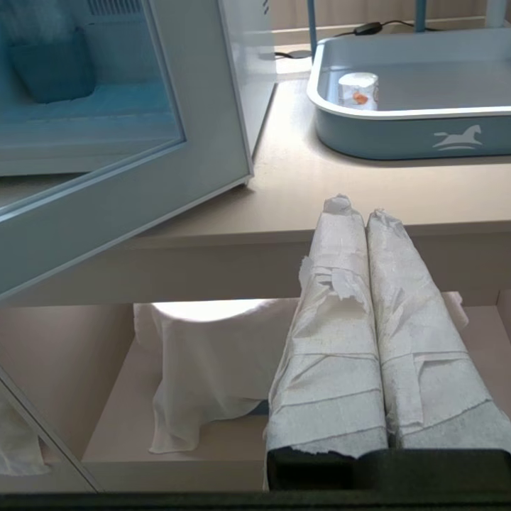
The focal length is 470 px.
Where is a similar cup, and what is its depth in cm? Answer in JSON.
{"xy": [358, 89], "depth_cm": 57.5}
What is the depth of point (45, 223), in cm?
40.2
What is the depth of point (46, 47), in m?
0.58
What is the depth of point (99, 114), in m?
0.58
